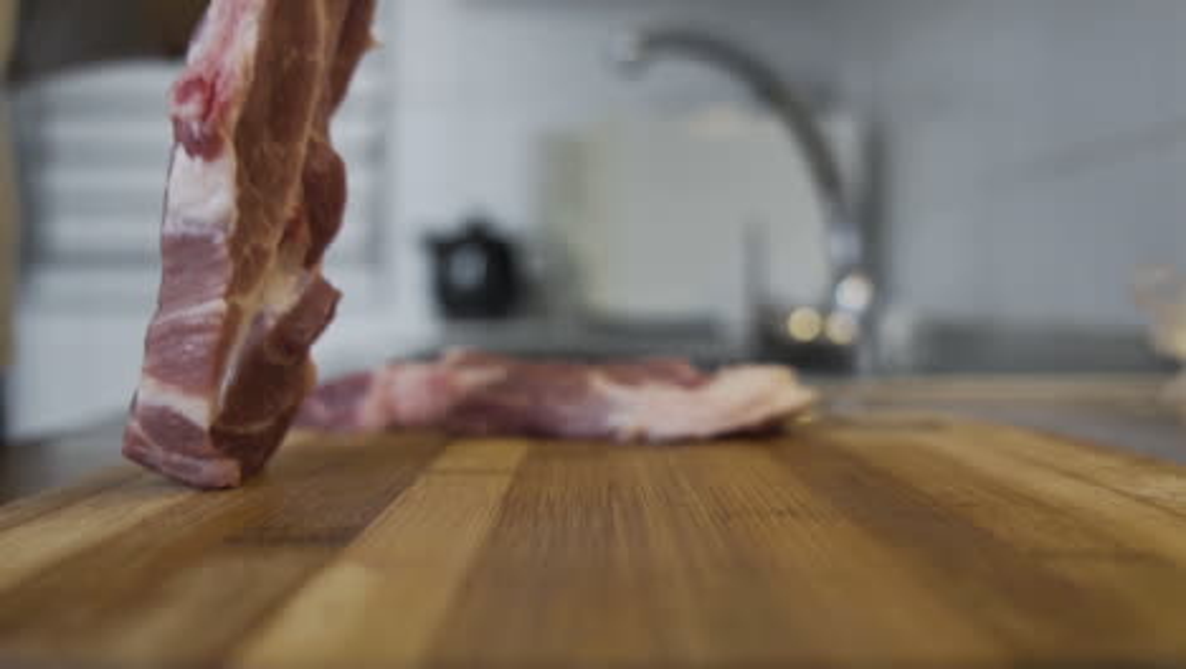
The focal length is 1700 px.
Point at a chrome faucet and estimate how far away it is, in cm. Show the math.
Location: (819, 160)
Opposite edges: (688, 29), (865, 338)
Size in the image = √((865 − 688)² + (338 − 29)²) = 356 px
Real size ≈ 31.0 cm
Depth = focal length × real size ÷ size in the image = 1700 × 31.0 ÷ 356 = 148.0 cm
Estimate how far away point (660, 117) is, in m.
2.057
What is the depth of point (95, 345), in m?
2.119
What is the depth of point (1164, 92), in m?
1.241
